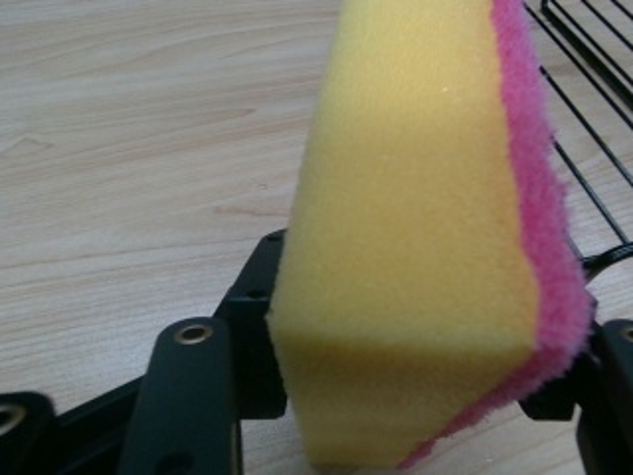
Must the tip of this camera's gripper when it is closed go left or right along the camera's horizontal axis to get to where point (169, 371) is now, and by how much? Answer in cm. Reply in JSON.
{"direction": "left", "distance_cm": 4.0}

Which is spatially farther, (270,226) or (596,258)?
(270,226)

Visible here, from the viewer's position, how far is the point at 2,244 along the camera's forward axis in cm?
17.5

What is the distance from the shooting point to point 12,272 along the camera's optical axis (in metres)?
0.168

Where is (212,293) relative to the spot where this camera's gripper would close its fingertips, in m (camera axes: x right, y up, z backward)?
(-0.056, -0.013, -0.049)

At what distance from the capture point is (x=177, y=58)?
0.239 m

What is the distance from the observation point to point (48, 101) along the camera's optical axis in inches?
8.69

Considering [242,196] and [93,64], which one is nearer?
[242,196]

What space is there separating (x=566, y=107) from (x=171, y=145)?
0.199m

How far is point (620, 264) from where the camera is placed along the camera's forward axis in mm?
164

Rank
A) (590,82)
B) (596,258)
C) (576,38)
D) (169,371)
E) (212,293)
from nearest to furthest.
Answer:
(169,371) → (596,258) → (212,293) → (590,82) → (576,38)

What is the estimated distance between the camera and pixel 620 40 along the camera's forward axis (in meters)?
0.247

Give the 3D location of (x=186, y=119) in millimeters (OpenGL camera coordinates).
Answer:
(-62, 57, -212)

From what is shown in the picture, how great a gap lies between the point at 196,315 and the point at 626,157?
8.14 inches

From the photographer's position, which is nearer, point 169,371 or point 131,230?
point 169,371

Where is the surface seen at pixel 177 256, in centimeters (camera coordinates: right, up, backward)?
(-5.3, -0.7, -17.0)

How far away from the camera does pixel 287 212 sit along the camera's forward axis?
0.181 meters

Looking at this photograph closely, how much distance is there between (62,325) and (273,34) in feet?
0.613

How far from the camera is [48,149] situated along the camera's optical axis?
0.666ft

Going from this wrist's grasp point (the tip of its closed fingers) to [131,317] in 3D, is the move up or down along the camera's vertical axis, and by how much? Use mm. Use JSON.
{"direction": "down", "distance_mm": 21}

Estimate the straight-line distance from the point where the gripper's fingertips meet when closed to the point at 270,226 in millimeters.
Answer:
76

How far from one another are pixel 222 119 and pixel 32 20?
0.472 feet

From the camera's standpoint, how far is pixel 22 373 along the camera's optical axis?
0.484ft

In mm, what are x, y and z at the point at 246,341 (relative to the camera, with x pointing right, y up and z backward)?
(-12, -19, -78)

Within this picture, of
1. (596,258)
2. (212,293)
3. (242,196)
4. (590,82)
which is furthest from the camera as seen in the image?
(590,82)

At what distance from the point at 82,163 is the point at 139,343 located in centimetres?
9.4
